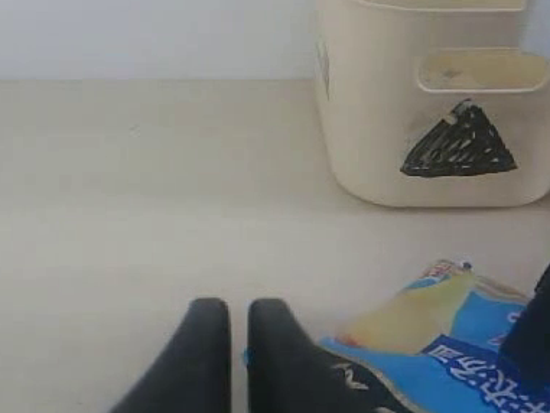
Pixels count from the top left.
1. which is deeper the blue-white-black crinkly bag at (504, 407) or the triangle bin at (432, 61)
The triangle bin sits farther back.
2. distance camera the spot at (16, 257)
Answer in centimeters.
It's 41.8 cm away.
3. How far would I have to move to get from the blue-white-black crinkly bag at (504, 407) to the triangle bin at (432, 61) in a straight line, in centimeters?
I'd say 22.8 cm.
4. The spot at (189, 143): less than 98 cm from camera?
yes
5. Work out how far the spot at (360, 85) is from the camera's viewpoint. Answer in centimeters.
Roughly 42.7 cm.
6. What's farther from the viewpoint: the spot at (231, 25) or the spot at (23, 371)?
It would be the spot at (231, 25).
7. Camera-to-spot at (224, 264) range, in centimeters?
Its depth is about 41.6 cm.
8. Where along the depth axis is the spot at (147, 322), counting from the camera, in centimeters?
Close to 37.3 cm.
